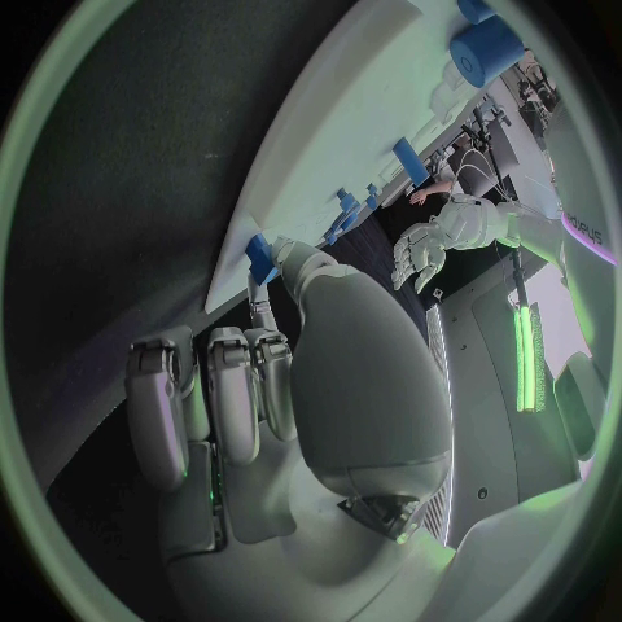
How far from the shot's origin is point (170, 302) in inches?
4.18

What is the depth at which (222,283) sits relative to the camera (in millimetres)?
139

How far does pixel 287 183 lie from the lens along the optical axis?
69 mm

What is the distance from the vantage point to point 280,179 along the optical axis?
0.224 feet

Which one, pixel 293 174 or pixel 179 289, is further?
pixel 179 289

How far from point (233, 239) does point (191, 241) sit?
0.027 m

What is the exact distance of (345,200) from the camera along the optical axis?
0.410 ft

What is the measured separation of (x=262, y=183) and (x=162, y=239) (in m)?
0.052

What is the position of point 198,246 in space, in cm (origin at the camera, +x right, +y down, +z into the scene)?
(-6.4, -3.1, 9.1)

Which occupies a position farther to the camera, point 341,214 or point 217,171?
point 341,214

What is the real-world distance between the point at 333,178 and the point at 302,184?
3.4 centimetres

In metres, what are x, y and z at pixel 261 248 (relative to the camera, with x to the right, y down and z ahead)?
(-0.032, -0.036, 0.120)

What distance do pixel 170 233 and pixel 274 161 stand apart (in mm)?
55

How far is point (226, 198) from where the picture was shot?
0.262 feet

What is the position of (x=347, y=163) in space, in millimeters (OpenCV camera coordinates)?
(27, -75, 96)

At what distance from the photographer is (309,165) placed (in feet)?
0.222

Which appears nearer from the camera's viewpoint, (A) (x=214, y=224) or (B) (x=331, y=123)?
(B) (x=331, y=123)

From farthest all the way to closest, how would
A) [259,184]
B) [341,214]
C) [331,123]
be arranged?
[341,214] → [259,184] → [331,123]

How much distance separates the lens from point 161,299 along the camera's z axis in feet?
0.308

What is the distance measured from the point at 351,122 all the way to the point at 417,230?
40.8 centimetres

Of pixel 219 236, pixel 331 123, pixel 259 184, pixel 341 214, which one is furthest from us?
pixel 341 214

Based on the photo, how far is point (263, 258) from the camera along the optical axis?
120 mm
